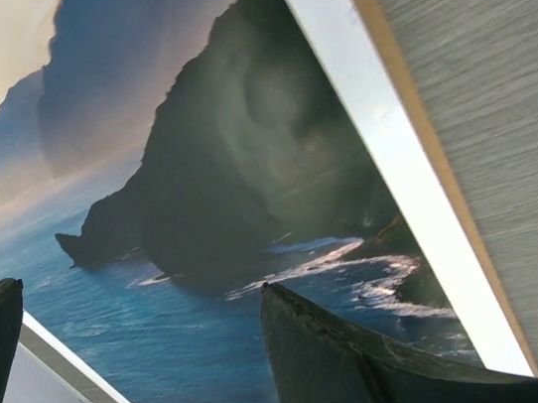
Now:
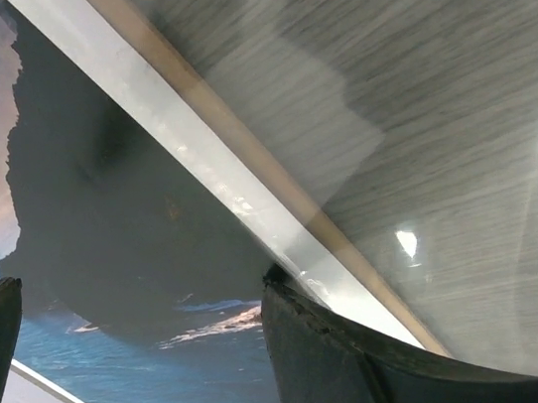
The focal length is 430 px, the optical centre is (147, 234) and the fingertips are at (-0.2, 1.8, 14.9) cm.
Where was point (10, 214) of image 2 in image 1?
[139, 148]
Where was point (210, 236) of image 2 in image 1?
[336, 170]
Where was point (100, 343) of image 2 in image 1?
[161, 298]
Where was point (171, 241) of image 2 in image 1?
[294, 177]
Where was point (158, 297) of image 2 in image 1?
[252, 238]
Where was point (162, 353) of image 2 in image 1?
[226, 305]
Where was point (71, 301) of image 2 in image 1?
[153, 248]
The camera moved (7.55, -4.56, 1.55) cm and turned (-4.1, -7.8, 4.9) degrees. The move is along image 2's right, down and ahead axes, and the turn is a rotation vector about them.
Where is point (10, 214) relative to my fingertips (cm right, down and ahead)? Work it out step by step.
In image 1: (139, 148)
Lens distortion: small
With the camera's turn undone = (139, 148) rotated by (4.1, 7.8, -4.9) degrees = (189, 113)
Disparity in x = 189 - 10 = 179 px
Pixels from centre = 189 - 147 = 42 px
Depth = (focal length * move right - pixels from centre * move ahead) / disparity = (430 * 7.55 - 42 * 1.55) / 179 = (3246.5 - 65.1) / 179 = 3181.4 / 179 = 17.8 cm
Right of the camera = (x - centre x) * depth / focal length = (10 - 147) * 17.8 / 430 = -5.7 cm
Down from the camera = (y - centre y) * depth / focal length = (214 - 234) * 17.8 / 430 = -0.8 cm
From the fingertips = (right, down, depth) - fingertips = (-5.7, -0.8, 17.8) - (-0.2, 1.8, 14.9) = (-5.5, -2.6, 2.9) cm
Would closing now pinch that exact spot? no
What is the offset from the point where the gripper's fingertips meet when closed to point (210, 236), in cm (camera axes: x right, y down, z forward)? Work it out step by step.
In image 1: (336, 170)
Lens distortion: small
With the camera's turn undone = (336, 170) rotated by (4.1, 7.8, -4.9) degrees = (406, 112)
Disparity in x = 406 - 210 = 196 px
Pixels from centre = 406 - 147 = 259 px
Depth = (focal length * move right - pixels from centre * move ahead) / disparity = (430 * 7.55 - 259 * 1.55) / 196 = (3246.5 - 401.45) / 196 = 2845.05 / 196 = 14.5 cm
Right of the camera = (x - centre x) * depth / focal length = (210 - 147) * 14.5 / 430 = 2.1 cm
Down from the camera = (y - centre y) * depth / focal length = (236 - 234) * 14.5 / 430 = 0.1 cm
From the fingertips = (right, down, depth) - fingertips = (2.1, 0.1, 14.5) - (-0.2, 1.8, 14.9) = (2.3, -1.7, -0.4) cm
Would closing now pinch that exact spot? maybe
